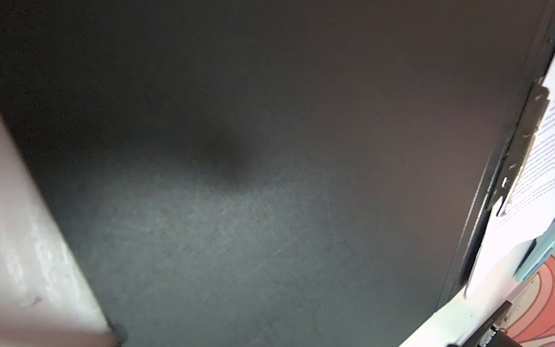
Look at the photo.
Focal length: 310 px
Depth-wise, of the surface at <220, 142> and the surface at <42, 113>, the nearer is the surface at <42, 113>.
Straight-line distance, the surface at <388, 346> to the surface at <187, 27>: 26.4 centimeters.
In this image, the depth of the surface at <139, 205> is roughly 7.9 centimeters.
The range from the camera to the surface at <388, 346> is 24.6 centimeters.
The distance from the surface at <42, 113> to the surface at <220, 142> is 3.9 centimeters.
The picture puts the surface at <130, 272> at a depth of 8.5 centimeters.
From the lens, the surface at <150, 271> is about 8.9 centimeters away.
